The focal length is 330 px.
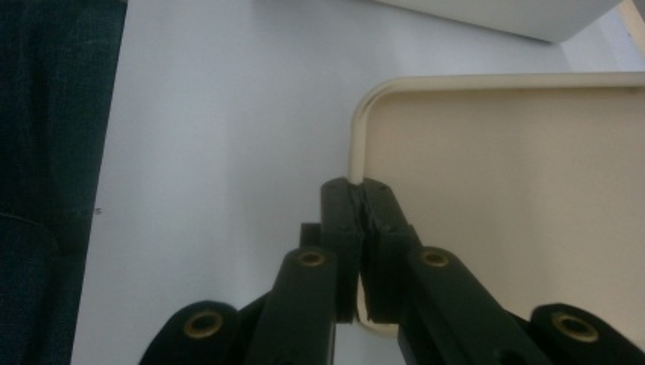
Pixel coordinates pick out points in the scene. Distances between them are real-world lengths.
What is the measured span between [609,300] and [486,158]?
0.061 m

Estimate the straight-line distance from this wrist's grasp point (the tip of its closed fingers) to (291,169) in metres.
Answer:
0.090

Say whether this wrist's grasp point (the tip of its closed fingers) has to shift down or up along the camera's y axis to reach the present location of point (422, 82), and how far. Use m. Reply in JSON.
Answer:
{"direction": "up", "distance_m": 0.035}

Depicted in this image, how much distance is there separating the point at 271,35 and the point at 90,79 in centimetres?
12.2

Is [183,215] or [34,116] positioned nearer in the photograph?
[183,215]

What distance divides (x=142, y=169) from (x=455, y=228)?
154 millimetres

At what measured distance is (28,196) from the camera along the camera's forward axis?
18.5cm

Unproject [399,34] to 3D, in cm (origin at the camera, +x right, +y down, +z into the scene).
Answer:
(6.2, -11.9, 26.4)

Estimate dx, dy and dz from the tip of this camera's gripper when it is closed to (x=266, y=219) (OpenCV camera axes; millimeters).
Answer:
(-39, 14, 70)

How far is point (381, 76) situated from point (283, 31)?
0.251ft

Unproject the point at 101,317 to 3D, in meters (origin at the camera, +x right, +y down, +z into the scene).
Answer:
(-0.099, 0.060, 0.147)

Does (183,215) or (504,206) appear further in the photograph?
(183,215)

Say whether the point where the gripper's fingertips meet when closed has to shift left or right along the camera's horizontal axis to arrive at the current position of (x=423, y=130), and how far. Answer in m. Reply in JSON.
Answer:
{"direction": "right", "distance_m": 0.021}

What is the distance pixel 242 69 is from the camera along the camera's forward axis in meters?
0.211

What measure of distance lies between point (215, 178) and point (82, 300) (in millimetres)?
81

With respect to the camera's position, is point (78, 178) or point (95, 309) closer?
point (95, 309)

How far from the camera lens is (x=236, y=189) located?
0.184 metres

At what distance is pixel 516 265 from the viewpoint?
0.339 ft

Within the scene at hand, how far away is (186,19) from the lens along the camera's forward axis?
211mm

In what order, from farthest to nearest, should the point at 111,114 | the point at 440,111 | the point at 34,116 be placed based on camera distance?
the point at 34,116, the point at 111,114, the point at 440,111

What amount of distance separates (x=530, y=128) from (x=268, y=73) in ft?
0.528

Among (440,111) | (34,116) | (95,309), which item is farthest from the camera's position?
(34,116)

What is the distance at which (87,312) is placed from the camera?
0.479ft

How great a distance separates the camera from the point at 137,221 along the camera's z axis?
0.538 feet

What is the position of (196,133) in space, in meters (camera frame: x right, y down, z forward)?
(-0.071, -0.028, 0.188)

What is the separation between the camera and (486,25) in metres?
0.287

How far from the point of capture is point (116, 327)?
0.147 metres
